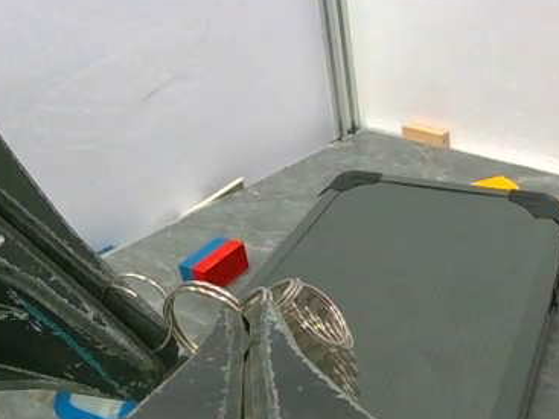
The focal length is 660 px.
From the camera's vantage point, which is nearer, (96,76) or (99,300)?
(99,300)

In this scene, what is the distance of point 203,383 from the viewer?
94 mm

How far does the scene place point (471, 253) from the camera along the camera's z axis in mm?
487

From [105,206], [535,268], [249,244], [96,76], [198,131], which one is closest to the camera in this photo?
[535,268]

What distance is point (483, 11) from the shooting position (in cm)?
81.9

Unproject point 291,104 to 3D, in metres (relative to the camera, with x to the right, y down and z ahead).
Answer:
(0.017, -0.159, 1.016)

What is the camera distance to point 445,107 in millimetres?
927

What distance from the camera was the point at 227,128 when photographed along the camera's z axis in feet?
3.145

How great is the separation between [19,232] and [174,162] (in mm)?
778

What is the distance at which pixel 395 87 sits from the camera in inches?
38.71

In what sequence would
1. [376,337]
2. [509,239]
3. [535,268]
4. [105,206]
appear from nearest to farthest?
[376,337]
[535,268]
[509,239]
[105,206]

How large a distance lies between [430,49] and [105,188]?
0.473 metres

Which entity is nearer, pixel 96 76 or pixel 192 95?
pixel 96 76

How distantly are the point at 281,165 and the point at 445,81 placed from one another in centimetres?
28.0

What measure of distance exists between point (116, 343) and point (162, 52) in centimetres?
76.0

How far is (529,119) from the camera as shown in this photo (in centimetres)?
82.7

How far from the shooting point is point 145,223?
915 millimetres

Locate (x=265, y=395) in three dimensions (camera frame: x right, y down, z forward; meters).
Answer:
(-0.002, 0.026, 0.091)

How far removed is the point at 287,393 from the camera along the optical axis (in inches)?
3.56

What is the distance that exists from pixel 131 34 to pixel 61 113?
0.134m

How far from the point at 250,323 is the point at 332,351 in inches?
2.66

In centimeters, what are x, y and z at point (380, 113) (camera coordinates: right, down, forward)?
(15.4, -14.7, 103.2)

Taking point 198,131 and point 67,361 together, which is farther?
point 198,131
